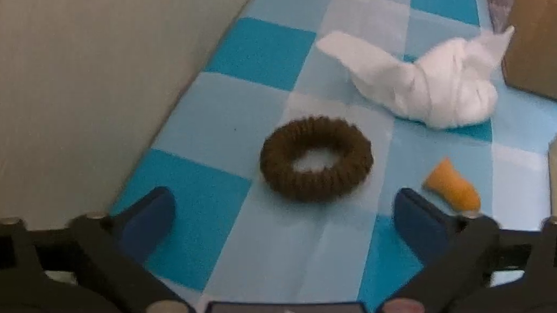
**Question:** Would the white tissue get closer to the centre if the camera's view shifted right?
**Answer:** yes

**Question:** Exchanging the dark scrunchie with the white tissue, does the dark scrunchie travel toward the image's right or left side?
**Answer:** right

